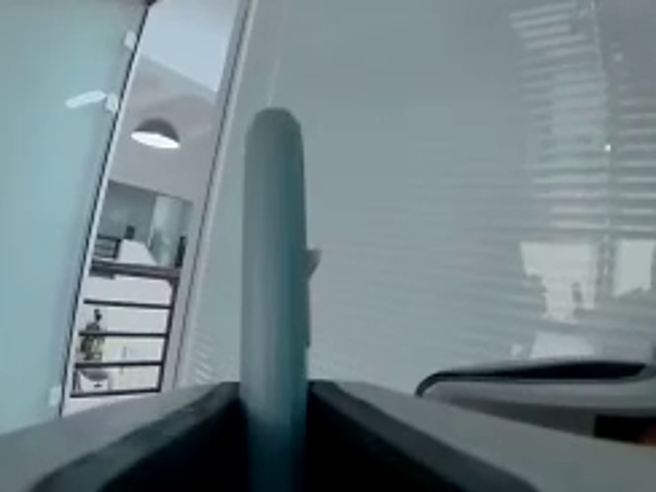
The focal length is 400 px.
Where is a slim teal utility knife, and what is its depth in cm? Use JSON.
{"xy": [272, 278], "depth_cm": 10.7}
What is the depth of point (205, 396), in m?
0.098
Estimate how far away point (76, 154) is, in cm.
171.6
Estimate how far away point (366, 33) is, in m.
0.877
